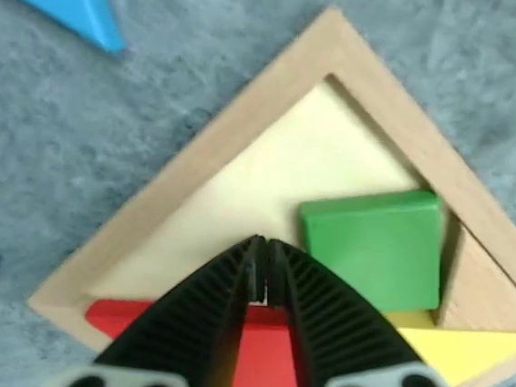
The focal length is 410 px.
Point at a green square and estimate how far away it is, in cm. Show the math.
Pixel: (377, 241)
Edges: (312, 256), (439, 249)
Span in pixels = √((439 - 312)² + (256 - 249)²) = 127 px
Physical span ≈ 3.3 cm
Depth = focal length × physical span / span in pixels = 410 × 3.3 / 127 = 10.7 cm
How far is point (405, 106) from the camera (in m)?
0.094
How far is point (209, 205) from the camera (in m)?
0.114
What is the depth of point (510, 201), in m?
0.114
